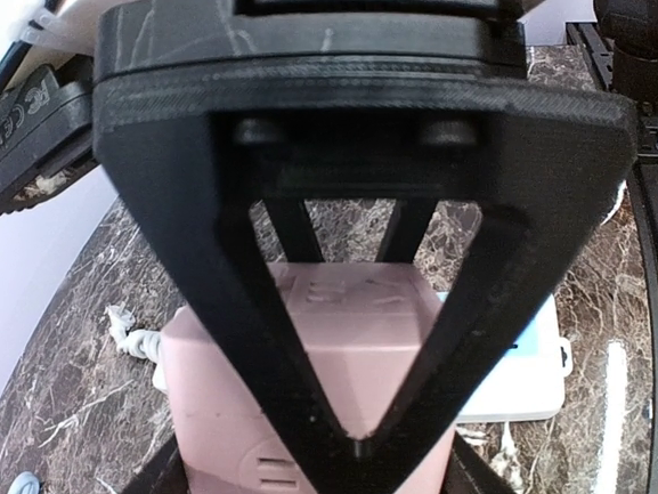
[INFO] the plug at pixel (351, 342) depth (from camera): 3 inches.
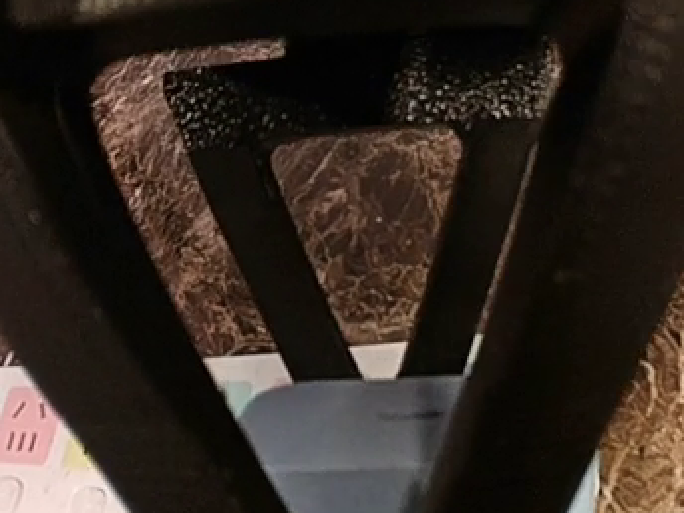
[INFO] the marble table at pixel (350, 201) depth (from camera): 12 inches.
